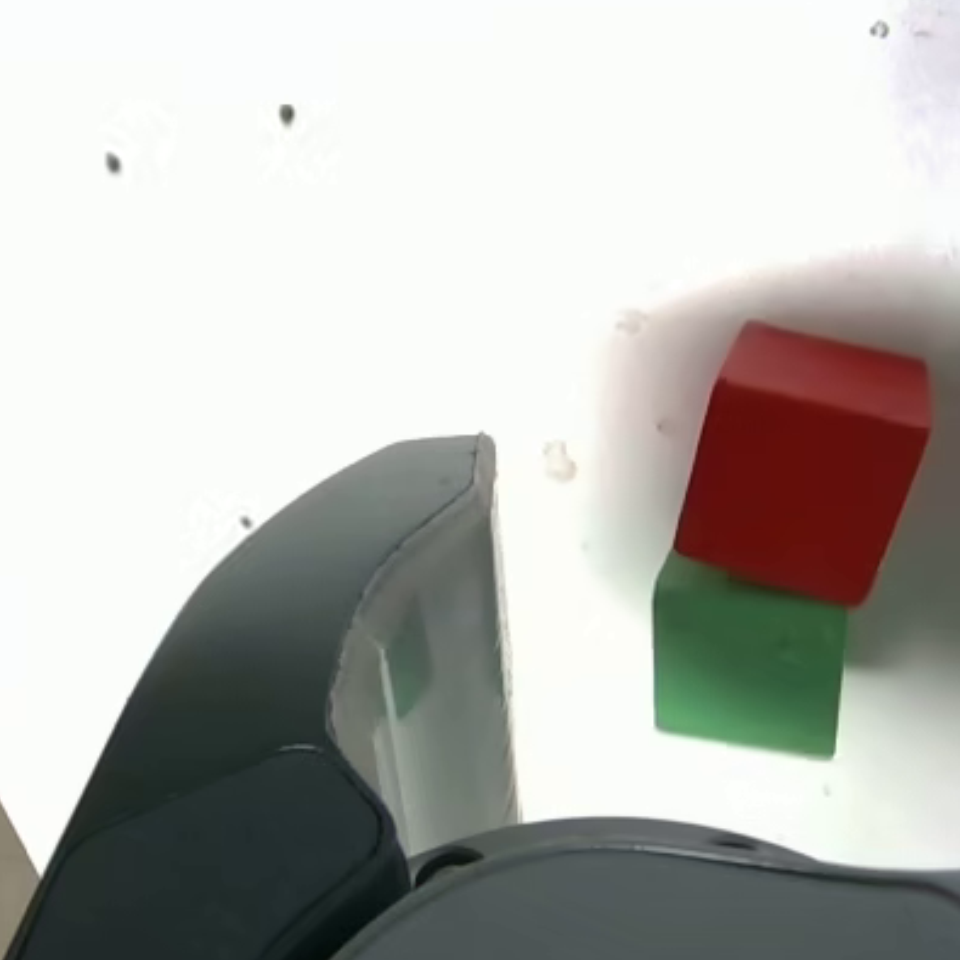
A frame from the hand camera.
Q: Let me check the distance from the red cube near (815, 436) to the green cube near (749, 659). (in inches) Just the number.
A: 2.1
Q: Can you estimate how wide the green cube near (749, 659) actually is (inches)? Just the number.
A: 1.5
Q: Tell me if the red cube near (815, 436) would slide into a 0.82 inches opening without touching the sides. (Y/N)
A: N.
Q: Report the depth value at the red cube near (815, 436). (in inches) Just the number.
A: 7.0
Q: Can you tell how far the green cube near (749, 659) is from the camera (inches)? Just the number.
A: 8.0
